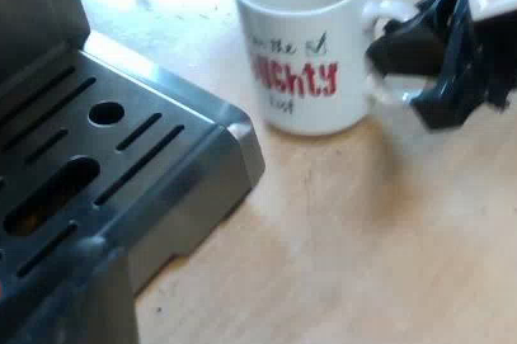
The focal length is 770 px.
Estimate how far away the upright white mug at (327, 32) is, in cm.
45.6
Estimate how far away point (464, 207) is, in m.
0.47
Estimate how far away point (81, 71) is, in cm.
44.2
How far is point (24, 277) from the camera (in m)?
0.35
